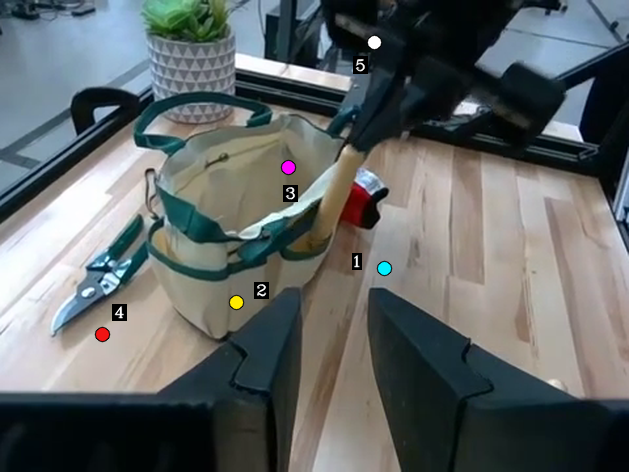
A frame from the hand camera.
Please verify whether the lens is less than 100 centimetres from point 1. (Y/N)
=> Y
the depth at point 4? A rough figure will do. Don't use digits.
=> Thirty-eight centimetres
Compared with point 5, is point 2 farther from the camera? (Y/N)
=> Y
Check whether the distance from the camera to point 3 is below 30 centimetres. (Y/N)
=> N
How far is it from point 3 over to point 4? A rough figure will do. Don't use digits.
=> Twenty-five centimetres
